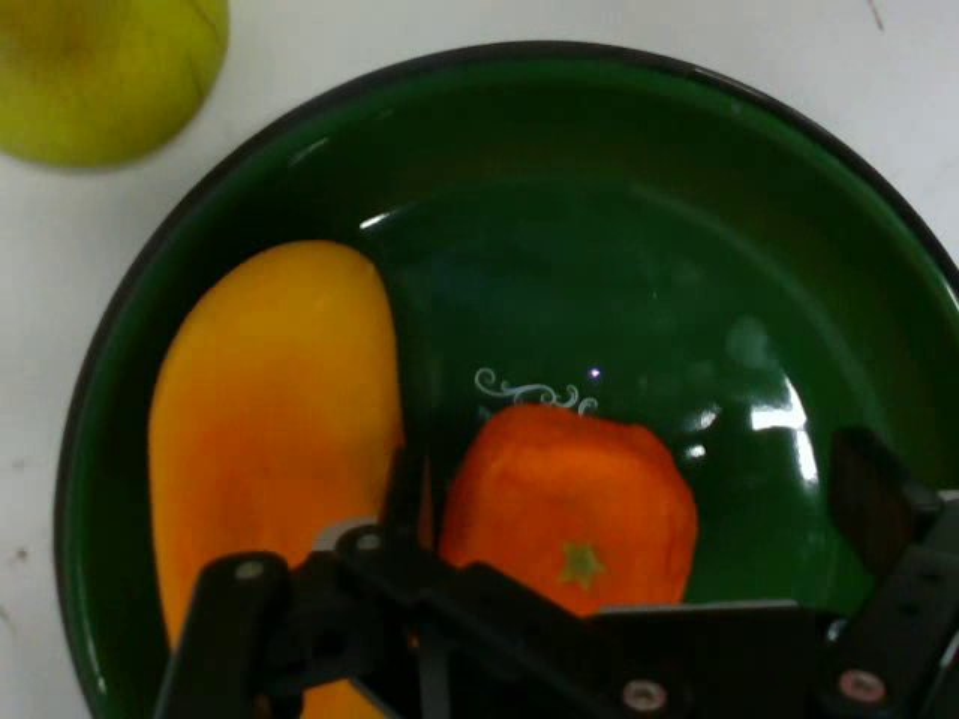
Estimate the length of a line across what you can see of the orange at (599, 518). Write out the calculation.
Actual size: about 5.2 cm
Opposite edges: (453, 483), (695, 541)
Size in the image = sqrt((695 - 453)^2 + (541 - 483)^2) = 249 px
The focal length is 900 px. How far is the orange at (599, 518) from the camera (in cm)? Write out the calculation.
Distance = focal length * actual size / size in the image = 900 * 5.2 / 249 = 18.8 cm
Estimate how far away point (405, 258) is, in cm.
23.4
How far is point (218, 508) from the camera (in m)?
0.195
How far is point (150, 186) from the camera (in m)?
0.246
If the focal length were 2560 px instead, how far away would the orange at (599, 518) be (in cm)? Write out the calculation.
Distance = focal length * actual size / size in the image = 2560 * 5.2 / 249 = 53.5 cm
